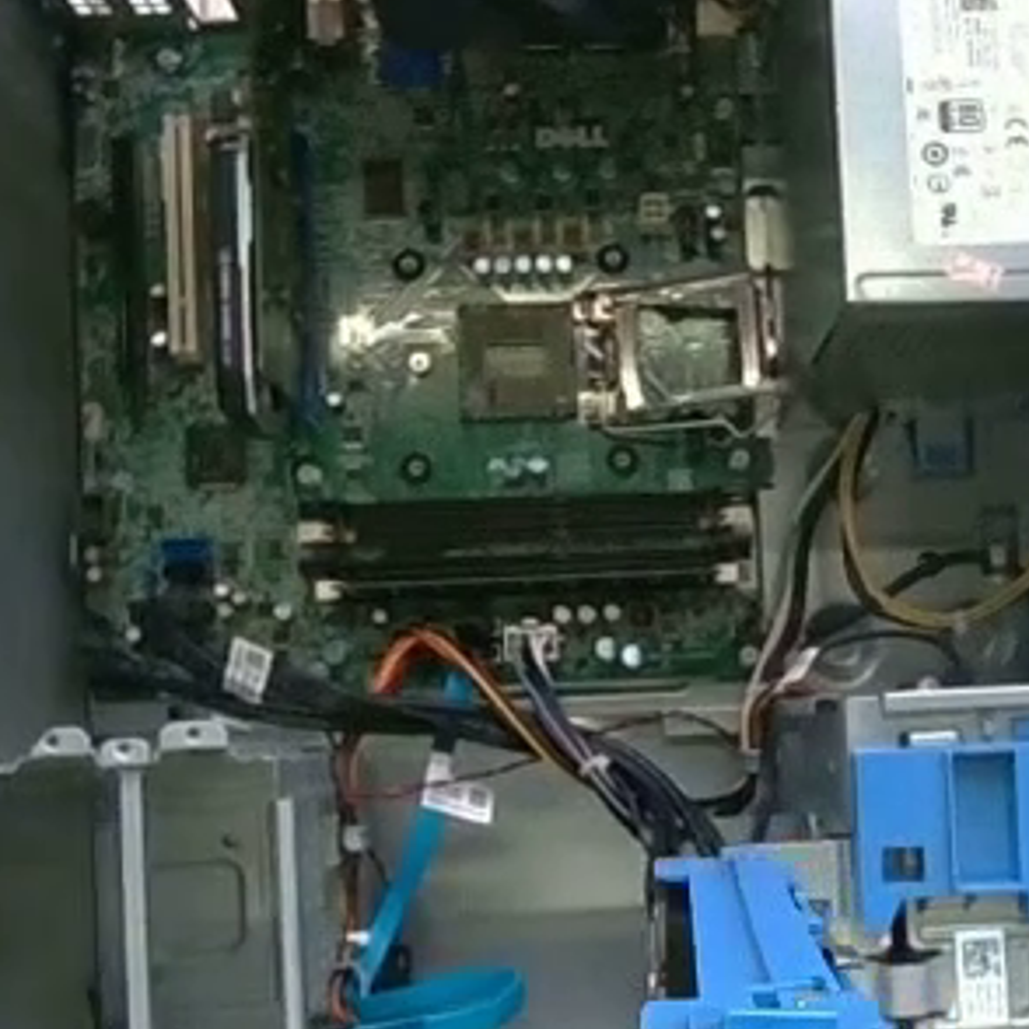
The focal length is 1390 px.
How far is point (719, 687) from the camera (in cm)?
51.7
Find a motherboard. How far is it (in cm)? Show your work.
Location: (428, 316)
Edge pixels: (82, 351), (768, 351)
Span in the image = 768 - 82 = 686 px
Physical span ≈ 24.7 cm
Distance from the camera = focal length * physical span / span in the image = 1390 * 24.7 / 686 = 50.0 cm
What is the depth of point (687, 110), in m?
0.513
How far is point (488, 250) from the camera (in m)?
0.508
